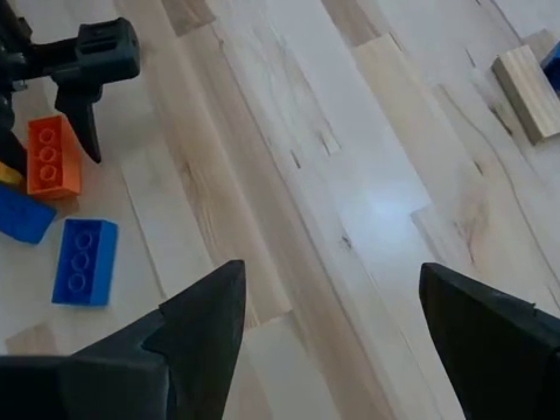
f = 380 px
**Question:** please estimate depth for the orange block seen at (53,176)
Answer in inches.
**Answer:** 11.7 in

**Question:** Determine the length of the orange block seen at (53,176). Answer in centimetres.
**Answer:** 6.9 cm

